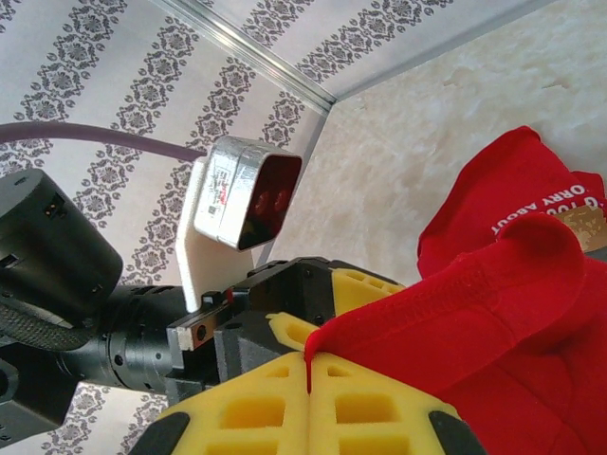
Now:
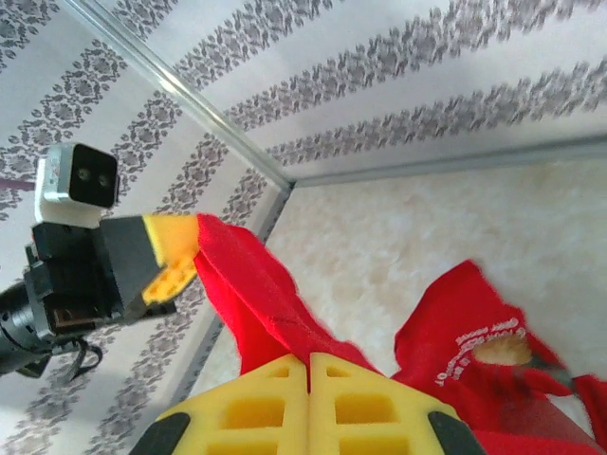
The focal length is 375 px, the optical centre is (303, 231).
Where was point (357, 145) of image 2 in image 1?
[387, 29]
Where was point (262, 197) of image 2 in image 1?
[300, 122]
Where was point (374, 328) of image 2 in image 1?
[405, 236]
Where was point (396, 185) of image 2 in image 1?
[437, 65]
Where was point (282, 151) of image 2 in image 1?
[312, 63]
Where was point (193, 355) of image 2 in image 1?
hidden
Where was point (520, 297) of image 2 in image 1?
[596, 159]
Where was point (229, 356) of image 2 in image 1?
hidden
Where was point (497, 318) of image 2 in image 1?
[553, 188]
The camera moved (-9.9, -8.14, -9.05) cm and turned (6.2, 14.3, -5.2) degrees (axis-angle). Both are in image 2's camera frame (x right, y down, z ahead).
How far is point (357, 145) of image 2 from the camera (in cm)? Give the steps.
In image 1: (387, 29)
Lens distortion: small
Corrected for the turn = (387, 29) rotated by (-6.2, -14.3, 5.2) degrees = (305, 87)
Parallax in y = 87 - 145 = -58 px
Pixels from centre = 87 - 231 = -144 px
Depth = (focal length * move down - pixels from centre * move ahead) / parallax = (375 * (-8.14) - (-144) * (-9.05)) / (-58) = (-3052.5 - 1303.2) / (-58) = -4355.7 / (-58) = 75.1 cm
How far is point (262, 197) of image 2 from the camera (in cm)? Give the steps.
In image 1: (300, 122)
Lens distortion: small
Corrected for the turn = (300, 122) rotated by (-6.2, -14.3, 5.2) degrees = (214, 158)
Parallax in x = 214 - 262 = -48 px
Pixels from centre = 214 - 303 = -89 px
Depth = (focal length * move right - pixels from centre * move ahead) / parallax = (375 * (-9.9) - (-89) * (-9.05)) / (-48) = (-3712.5 - 805.45) / (-48) = -4517.95 / (-48) = 94.1 cm
